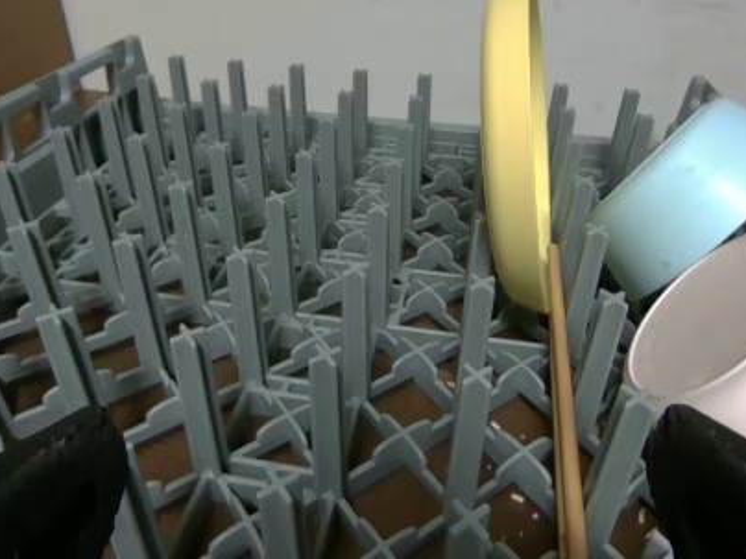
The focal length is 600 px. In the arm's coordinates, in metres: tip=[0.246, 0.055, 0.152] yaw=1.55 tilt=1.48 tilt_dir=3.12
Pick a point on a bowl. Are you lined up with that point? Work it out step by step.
Bowl: at (717, 170)
Where the gripper would land if lowered vertically: below the image
Offset right in the image ≈ 0.154 m
Offset up in the image ≈ 0.182 m
Image right, in the arm's axes = (cos(yaw), sin(yaw)) = (cos(1.55), sin(1.55)) = (0.021, 1.000)
Image up, in the arm's axes = (-sin(yaw), cos(yaw)) = (-1.000, 0.021)
Move = offset right * image right + offset up * image up = 0.154 * (0.021, 1.000) + 0.182 * (-1.000, 0.021) = (-0.179, 0.158) m
Goal = tip + move = (0.246, 0.055) + (-0.179, 0.158) = (0.067, 0.213) m
Length of the move = sqrt((-0.179)^2 + 0.158^2) = 0.239 m
Lined up (within 0.02 m)? 0.239 >= 0.02, so no
